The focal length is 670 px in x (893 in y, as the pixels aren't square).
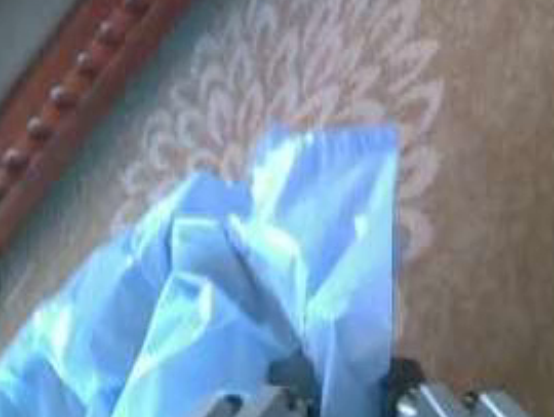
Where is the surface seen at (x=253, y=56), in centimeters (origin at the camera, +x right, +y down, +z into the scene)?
(-2.6, -12.8, 74.6)

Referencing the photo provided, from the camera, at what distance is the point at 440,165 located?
529 millimetres

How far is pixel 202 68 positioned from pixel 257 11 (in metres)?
0.088

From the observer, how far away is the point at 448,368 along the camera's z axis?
1.530 ft

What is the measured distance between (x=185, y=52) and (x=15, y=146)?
222 millimetres

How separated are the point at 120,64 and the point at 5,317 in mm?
345

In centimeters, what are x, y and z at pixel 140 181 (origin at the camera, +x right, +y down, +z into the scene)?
(-16.3, -2.5, 80.9)

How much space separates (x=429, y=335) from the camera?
0.483 m

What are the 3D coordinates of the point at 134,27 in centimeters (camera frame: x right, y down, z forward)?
(-15.2, -14.5, 71.3)

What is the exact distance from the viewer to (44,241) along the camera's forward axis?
910 millimetres

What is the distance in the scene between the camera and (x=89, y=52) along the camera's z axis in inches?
28.18

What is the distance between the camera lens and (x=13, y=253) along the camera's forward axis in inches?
37.75

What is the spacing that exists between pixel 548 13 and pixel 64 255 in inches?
24.35

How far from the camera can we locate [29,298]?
881 mm

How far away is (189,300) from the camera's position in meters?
0.227

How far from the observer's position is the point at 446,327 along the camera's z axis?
1.565 feet
